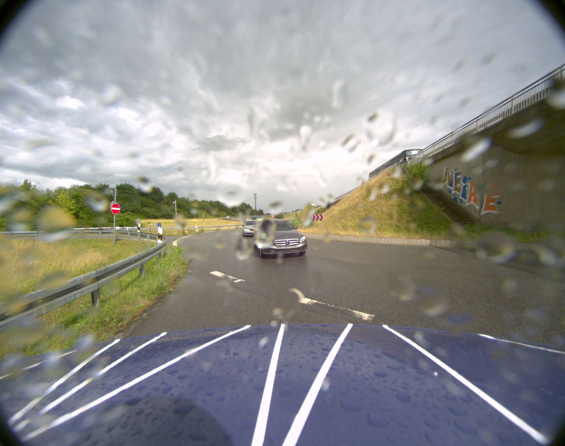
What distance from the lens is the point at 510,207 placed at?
12.3 m

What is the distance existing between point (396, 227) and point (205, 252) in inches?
487

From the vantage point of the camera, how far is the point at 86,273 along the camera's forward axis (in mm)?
6954

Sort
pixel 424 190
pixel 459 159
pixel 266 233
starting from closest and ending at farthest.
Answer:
pixel 266 233 → pixel 459 159 → pixel 424 190

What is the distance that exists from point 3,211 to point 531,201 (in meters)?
59.2

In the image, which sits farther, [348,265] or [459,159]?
[459,159]

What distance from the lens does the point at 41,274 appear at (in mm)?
7077

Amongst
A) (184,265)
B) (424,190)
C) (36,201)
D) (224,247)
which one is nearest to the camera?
(184,265)

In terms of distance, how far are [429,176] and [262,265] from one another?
609 inches

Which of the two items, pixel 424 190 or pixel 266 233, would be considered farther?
pixel 424 190

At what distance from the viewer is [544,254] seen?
7157mm

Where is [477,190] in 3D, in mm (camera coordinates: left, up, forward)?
(-12551, 2218, 12834)

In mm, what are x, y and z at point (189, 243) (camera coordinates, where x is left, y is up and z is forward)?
(6603, -1261, 13897)

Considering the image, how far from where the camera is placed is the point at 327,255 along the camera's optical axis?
830 cm

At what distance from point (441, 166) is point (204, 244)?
63.7 feet

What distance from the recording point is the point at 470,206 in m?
13.4

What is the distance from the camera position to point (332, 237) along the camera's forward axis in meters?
12.7

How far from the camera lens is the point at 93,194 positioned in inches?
1459

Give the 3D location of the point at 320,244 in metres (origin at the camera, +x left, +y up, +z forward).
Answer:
(-2.12, -1.11, 11.31)

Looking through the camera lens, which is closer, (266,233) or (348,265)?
(348,265)

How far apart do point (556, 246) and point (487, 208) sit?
20.5 feet

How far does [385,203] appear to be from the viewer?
54.7 feet

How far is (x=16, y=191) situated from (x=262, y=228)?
1831 inches
